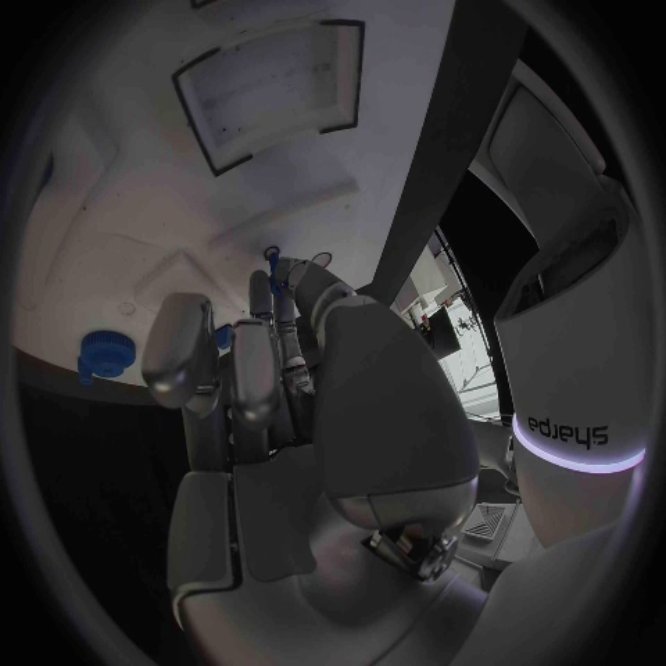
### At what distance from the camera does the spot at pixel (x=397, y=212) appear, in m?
0.165 meters

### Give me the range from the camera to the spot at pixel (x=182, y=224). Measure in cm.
8.2 centimeters

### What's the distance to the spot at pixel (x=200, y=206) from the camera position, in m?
0.081 meters

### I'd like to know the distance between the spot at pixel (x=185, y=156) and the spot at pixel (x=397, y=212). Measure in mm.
176 millimeters

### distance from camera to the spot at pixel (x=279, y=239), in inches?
5.0 inches

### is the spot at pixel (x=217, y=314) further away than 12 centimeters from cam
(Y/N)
Y

